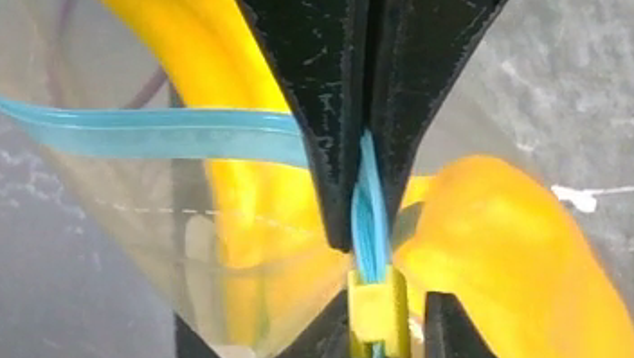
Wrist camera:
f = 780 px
- the point at 87,267 observed depth: 499 millimetres
- the point at 4,220 camera distance: 522 millimetres
- front-most of the point at 341,227, the point at 609,9: the point at 341,227
- depth to the point at 393,288: 130 millimetres
- which nearer the point at 312,67 vs the point at 503,339: the point at 312,67
- the point at 341,227 to the point at 4,220 straight line: 421 millimetres
